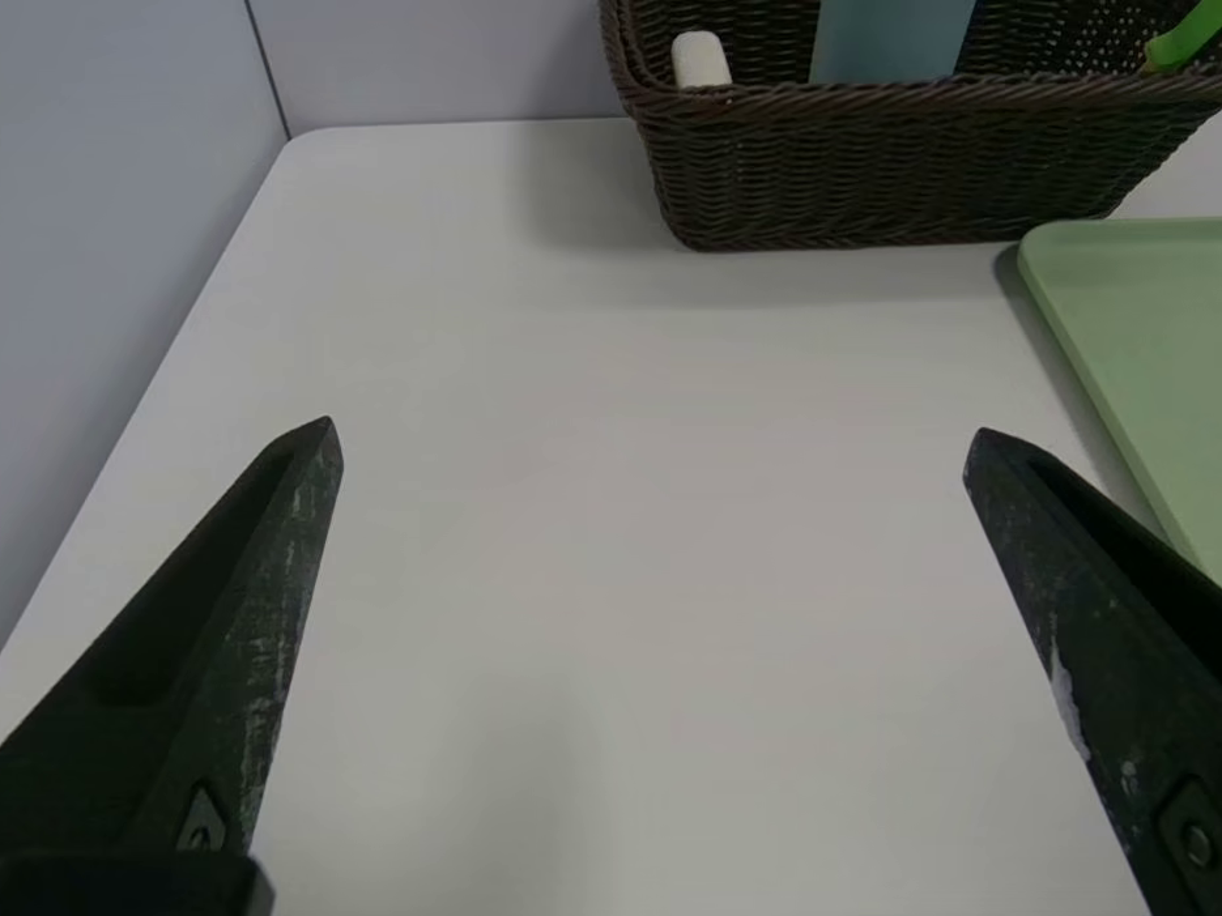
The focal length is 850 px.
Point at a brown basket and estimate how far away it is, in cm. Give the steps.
Pixel: (799, 165)
Endpoints: (638, 125), (1197, 125)
Span in pixels = 1197 - 638 = 559 px
True span ≈ 25.2 cm
Distance = focal length × true span / span in pixels = 850 × 25.2 / 559 = 38.3 cm
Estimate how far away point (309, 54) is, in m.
0.541
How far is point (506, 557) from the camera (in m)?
0.320
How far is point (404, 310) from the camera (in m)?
0.430
